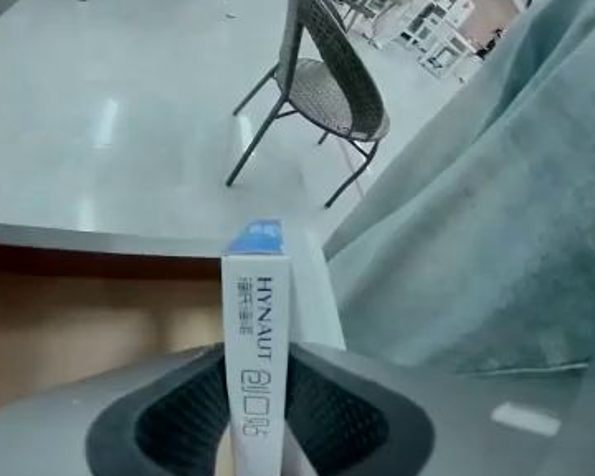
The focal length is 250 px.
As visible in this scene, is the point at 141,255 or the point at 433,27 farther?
the point at 433,27

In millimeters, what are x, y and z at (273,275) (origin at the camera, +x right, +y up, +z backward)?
(-8, -12, -82)

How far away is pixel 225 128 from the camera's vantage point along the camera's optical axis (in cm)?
101.4

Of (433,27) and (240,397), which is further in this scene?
(433,27)

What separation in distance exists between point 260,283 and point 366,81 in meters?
0.568

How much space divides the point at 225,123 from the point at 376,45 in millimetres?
2909

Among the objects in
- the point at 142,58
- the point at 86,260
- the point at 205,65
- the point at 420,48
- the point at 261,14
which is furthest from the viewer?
the point at 420,48

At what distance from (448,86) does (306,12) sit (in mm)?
4516

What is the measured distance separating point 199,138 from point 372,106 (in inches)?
27.72

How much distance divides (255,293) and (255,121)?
120.1 centimetres

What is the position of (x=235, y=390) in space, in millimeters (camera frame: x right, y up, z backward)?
(-23, -62, -90)

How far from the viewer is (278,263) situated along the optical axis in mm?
82

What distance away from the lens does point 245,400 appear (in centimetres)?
9.2

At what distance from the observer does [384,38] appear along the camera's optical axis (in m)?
2.630

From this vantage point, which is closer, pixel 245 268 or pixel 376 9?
pixel 245 268

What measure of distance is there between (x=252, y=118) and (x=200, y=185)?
0.496 m

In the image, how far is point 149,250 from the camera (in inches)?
4.57

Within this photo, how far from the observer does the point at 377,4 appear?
238.8cm

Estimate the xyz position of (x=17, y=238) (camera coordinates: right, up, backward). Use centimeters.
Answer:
(-13.0, -0.3, -7.3)

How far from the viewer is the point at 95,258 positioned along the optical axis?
4.10 inches

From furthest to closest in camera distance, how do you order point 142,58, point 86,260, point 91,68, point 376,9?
1. point 376,9
2. point 142,58
3. point 91,68
4. point 86,260

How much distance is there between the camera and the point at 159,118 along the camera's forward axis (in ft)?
2.850

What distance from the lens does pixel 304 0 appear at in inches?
15.99
